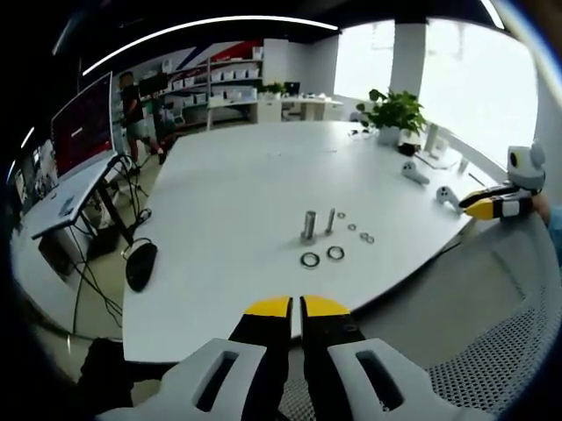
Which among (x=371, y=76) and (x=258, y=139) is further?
(x=371, y=76)

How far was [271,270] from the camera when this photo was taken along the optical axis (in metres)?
0.31

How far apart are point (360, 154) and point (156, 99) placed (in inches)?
160.37

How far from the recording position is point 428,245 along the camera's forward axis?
0.36 metres

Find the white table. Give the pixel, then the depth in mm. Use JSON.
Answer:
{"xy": [229, 210], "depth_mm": 433}

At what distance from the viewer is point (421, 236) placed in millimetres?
381

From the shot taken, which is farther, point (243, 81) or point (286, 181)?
point (243, 81)

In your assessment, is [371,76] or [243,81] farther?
[243,81]

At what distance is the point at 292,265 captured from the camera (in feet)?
1.06

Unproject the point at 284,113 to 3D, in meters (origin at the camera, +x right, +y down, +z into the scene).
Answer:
(-0.210, -2.606, 4.353)

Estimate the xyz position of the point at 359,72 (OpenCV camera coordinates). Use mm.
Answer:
(1291, -2703, 2623)

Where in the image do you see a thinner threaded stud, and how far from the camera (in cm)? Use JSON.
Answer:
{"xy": [331, 220], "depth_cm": 36.9}

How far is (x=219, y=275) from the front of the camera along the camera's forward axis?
29.8 centimetres

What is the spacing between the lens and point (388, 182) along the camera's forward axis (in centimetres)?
57.7

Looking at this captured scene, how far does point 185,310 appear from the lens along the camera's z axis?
23.8 cm

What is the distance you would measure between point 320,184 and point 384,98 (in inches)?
29.24

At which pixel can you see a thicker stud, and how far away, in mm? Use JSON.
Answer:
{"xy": [310, 224], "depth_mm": 337}

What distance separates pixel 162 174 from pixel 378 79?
3.36 meters

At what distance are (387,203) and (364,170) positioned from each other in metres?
0.20

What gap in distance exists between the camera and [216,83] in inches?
155.65
